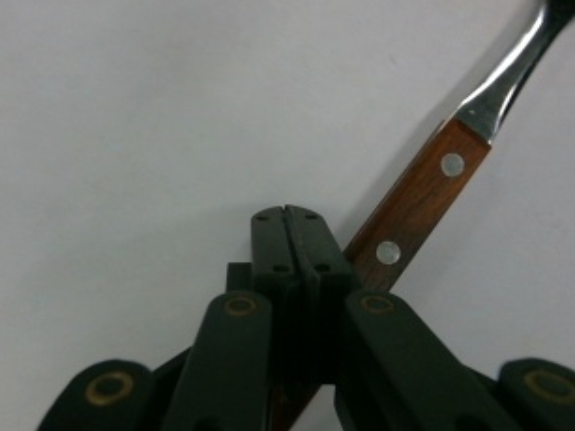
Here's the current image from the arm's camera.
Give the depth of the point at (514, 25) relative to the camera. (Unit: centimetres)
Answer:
11.3 cm
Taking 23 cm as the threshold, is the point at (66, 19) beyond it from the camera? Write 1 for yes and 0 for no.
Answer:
0
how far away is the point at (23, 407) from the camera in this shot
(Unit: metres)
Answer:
0.106 m
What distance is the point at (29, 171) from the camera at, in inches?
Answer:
4.1 in
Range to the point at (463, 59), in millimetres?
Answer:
112 mm
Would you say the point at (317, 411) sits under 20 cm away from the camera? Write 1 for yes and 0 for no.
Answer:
1
